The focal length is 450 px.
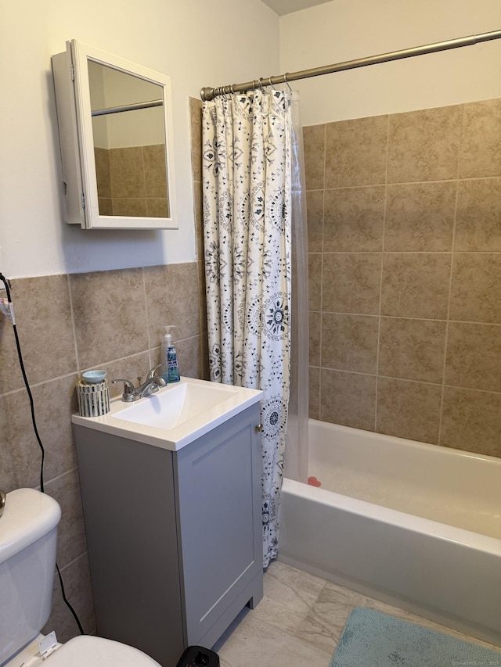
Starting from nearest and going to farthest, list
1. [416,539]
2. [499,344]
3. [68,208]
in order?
[68,208] < [416,539] < [499,344]

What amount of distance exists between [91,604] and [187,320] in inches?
44.3

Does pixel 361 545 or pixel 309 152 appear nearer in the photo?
pixel 361 545

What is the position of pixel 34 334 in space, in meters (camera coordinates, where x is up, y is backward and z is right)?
(0.00, -1.35, -0.65)

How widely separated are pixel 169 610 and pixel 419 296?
1.76 m

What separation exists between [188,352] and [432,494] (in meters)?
1.47

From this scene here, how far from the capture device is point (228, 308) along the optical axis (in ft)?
6.44

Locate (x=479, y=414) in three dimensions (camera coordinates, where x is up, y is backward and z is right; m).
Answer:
(-0.40, -2.25, 1.14)

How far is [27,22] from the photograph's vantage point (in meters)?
1.27

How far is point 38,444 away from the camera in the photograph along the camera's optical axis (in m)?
1.39

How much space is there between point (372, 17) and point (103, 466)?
7.74ft

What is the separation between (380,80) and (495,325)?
1.32 metres

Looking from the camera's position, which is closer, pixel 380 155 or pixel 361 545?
pixel 361 545

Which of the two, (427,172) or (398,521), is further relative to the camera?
(427,172)

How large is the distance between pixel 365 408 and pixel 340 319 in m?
0.52

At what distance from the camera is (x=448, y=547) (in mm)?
1637

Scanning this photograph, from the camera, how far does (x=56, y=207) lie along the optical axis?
139cm

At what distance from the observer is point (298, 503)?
195 centimetres

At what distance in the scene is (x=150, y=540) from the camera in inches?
55.9

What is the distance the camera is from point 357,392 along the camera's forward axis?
2557 mm

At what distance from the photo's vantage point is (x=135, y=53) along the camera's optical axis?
1.62 metres

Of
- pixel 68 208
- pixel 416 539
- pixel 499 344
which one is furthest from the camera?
pixel 499 344

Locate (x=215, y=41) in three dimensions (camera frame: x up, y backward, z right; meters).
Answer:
(1.29, -2.00, -0.15)
